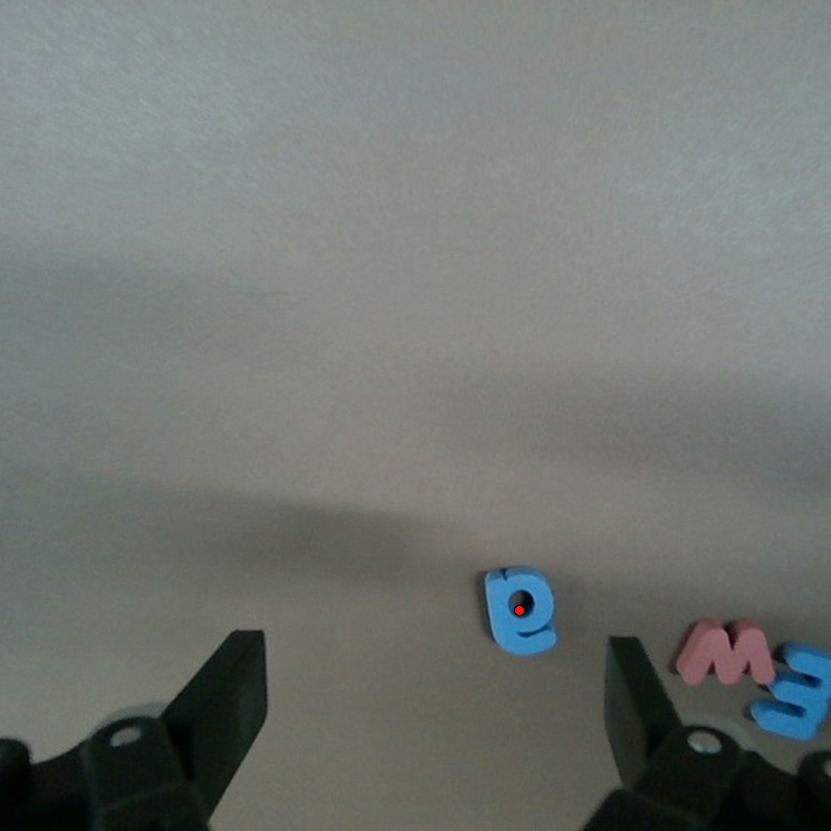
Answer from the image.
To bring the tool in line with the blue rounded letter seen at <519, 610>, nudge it right.
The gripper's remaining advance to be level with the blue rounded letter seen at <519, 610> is 3.4 inches.
